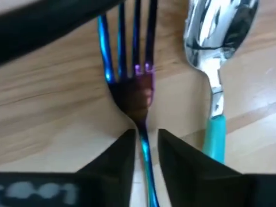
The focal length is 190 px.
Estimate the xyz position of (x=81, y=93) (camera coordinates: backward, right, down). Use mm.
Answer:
(-83, -26, -5)

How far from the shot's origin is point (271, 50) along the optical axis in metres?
0.106

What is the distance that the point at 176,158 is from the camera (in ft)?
0.242

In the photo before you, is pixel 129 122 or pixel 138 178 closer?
pixel 129 122

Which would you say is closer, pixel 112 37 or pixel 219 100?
pixel 112 37

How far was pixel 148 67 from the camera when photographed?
0.086 meters

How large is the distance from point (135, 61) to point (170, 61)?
0.017 m

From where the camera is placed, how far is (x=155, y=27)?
79mm

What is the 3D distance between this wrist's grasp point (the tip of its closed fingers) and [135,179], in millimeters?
30

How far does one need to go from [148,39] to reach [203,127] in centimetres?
6.4

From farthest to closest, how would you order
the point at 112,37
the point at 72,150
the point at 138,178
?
the point at 138,178 > the point at 72,150 > the point at 112,37

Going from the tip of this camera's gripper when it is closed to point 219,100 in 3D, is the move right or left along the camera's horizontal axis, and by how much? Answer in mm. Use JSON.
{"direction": "right", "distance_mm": 39}

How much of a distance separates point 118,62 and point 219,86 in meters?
0.055

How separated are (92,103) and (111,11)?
4.1 centimetres

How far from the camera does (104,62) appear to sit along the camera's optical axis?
3.13 inches

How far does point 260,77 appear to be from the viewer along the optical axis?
11.3 centimetres

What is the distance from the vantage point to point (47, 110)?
84 millimetres

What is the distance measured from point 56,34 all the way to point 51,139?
0.051 m

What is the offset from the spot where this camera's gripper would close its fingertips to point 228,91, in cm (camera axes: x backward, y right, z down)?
(-0.1, 4.7, -2.7)

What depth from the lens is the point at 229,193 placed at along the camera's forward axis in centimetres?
4.4

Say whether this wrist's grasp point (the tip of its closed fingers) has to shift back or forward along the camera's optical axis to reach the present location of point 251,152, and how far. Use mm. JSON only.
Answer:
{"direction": "forward", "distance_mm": 35}

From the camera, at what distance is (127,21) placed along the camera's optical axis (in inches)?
2.97

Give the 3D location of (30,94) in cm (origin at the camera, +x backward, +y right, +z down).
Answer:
(-7.8, -4.6, -0.4)

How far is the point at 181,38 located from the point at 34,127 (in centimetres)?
8.0

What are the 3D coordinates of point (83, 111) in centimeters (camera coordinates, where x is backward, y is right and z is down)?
(-8.8, -2.6, 0.4)

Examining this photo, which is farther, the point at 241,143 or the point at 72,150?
the point at 241,143

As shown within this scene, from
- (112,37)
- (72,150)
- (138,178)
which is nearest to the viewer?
(112,37)
